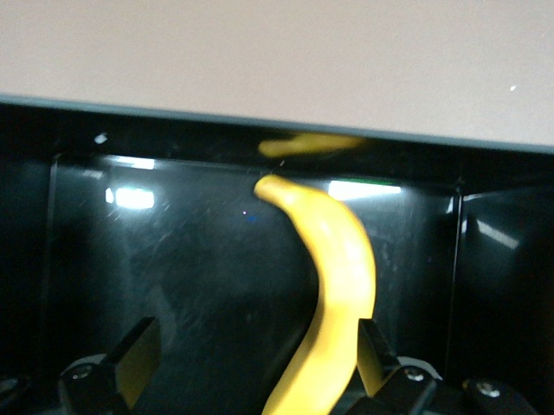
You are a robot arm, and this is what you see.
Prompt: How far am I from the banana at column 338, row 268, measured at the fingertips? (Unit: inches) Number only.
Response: 2.8

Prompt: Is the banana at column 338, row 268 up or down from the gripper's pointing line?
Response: up

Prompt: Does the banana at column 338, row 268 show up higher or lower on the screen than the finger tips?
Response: higher

